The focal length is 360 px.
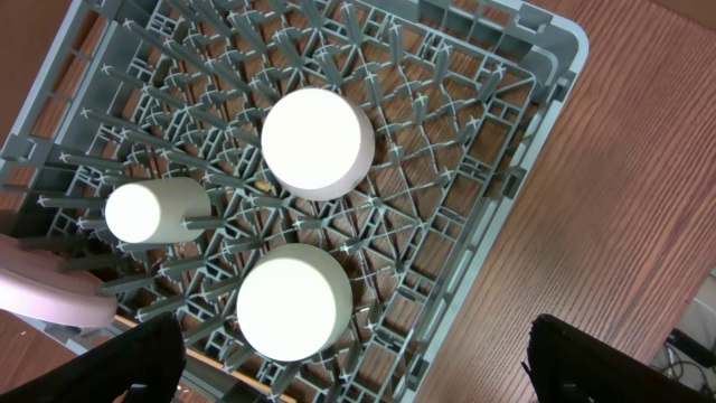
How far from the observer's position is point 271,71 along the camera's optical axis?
1.390 feet

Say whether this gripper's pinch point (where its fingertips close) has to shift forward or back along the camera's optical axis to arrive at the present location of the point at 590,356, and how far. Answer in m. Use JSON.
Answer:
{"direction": "back", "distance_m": 0.024}

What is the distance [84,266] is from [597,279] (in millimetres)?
573

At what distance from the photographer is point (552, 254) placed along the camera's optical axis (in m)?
0.41

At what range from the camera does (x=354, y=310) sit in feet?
1.36

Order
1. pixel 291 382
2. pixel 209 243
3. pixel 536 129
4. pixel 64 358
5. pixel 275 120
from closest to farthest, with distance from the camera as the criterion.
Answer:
1. pixel 536 129
2. pixel 275 120
3. pixel 291 382
4. pixel 209 243
5. pixel 64 358

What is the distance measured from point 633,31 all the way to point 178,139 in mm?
544

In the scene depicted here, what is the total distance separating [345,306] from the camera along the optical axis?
1.177ft

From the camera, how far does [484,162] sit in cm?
40.9

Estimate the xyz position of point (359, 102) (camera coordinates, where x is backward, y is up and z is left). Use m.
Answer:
(-0.429, 0.115, -0.006)

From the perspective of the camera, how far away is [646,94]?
1.301 ft

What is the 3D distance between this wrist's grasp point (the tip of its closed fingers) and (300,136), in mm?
278

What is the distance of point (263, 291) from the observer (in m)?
0.35

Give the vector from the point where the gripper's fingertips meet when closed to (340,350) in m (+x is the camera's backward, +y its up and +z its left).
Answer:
(-0.318, -0.137, 0.016)

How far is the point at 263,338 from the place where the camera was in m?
0.34

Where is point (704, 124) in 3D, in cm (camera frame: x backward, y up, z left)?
(-38.8, 8.1, -37.7)

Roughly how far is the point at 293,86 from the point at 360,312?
278mm

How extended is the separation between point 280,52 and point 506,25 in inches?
10.01

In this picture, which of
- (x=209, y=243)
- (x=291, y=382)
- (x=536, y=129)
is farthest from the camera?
(x=209, y=243)

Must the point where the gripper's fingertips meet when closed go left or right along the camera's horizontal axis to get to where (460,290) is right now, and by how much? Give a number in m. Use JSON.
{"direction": "right", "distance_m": 0.094}

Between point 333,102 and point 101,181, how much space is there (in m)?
0.33

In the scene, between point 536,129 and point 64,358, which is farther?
point 64,358

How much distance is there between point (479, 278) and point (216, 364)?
31.8cm

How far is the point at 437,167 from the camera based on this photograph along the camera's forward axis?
0.42 m

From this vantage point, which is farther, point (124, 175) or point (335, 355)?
point (124, 175)

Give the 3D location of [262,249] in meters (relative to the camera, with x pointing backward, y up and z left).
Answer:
(-0.434, -0.059, 0.110)

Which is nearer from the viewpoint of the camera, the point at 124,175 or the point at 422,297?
the point at 422,297
